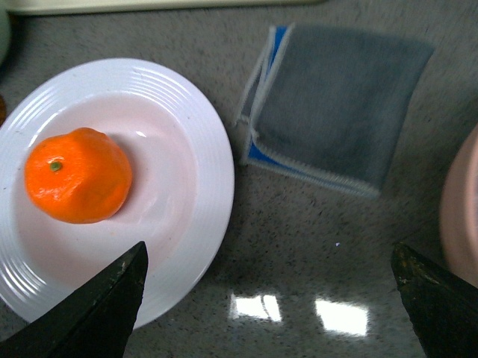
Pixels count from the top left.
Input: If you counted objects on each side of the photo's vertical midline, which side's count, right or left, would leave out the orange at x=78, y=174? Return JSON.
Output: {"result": "right"}
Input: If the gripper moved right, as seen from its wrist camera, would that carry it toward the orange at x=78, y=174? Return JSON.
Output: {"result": "no"}
